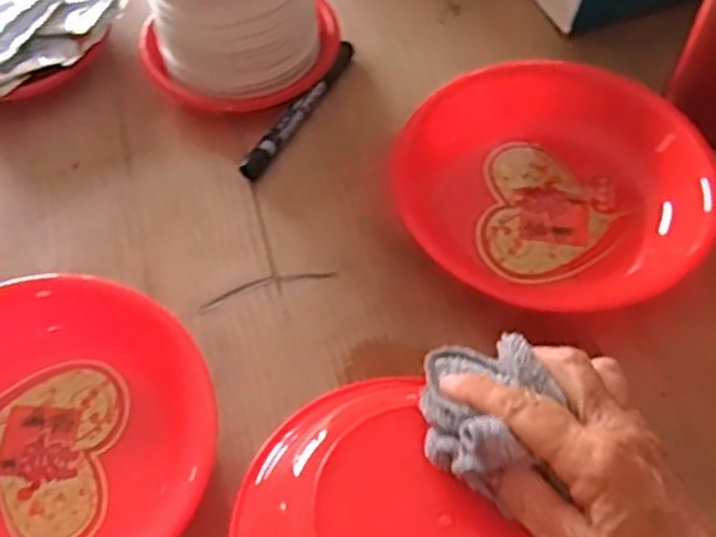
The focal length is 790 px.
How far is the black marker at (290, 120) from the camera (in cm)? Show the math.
Edge pixels: (353, 47), (244, 178)
Actual size across the line of sight ≈ 12.0 cm
Size in pixels = sqrt((353 - 244)^2 + (178 - 47)^2) = 170 px
Depth = focal length * actual size / size in pixels = 790 * 12.0 / 170 = 55.8 cm
